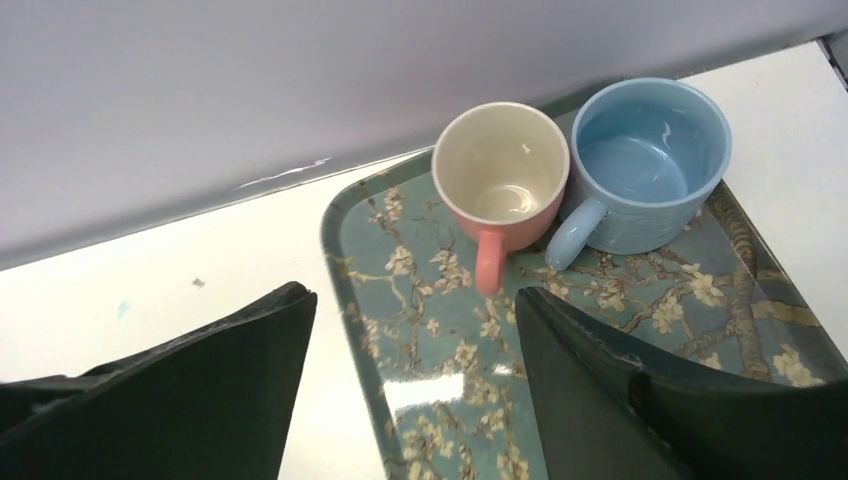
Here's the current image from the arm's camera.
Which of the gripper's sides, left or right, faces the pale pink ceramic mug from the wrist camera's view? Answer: right
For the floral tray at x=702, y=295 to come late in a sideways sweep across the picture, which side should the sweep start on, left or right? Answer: left
